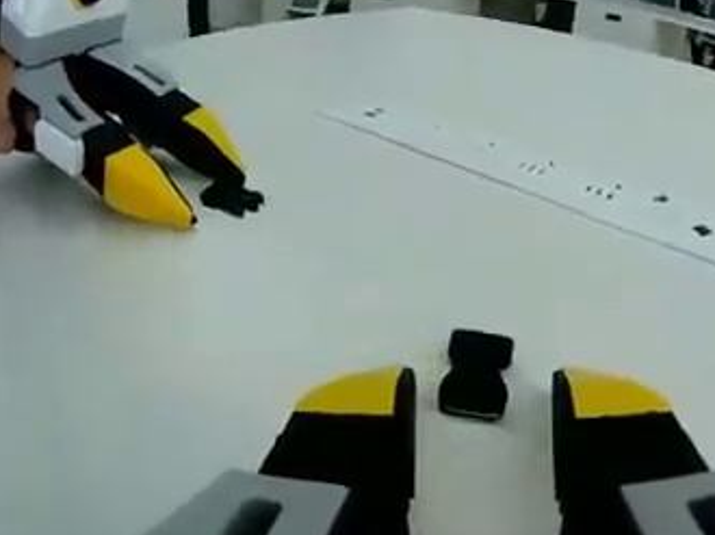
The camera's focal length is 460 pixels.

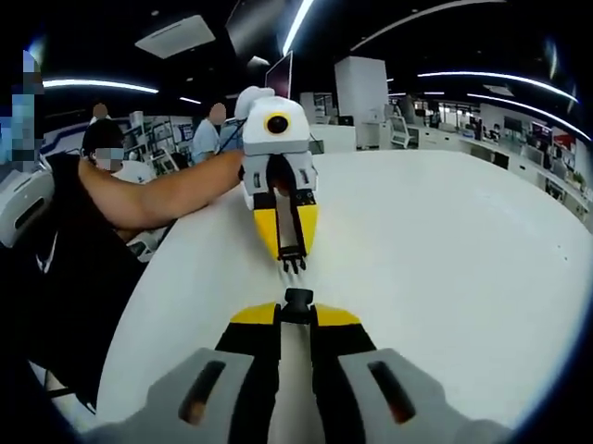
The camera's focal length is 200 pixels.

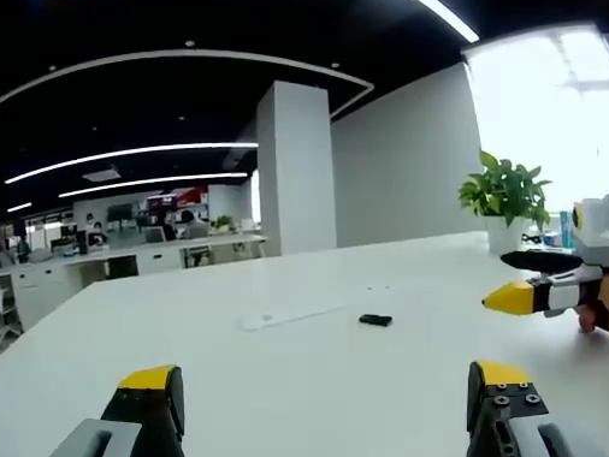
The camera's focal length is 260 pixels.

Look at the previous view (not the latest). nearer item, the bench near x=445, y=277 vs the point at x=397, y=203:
The bench near x=445, y=277.
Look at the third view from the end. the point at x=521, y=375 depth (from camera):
136 millimetres.
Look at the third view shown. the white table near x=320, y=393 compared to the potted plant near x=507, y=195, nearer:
The white table.
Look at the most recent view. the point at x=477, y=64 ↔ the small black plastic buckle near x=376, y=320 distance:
2942 millimetres.
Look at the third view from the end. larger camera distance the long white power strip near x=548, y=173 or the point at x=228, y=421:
The long white power strip near x=548, y=173.
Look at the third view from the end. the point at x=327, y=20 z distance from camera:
705 millimetres.
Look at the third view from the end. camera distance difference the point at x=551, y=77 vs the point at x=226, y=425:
283 millimetres.
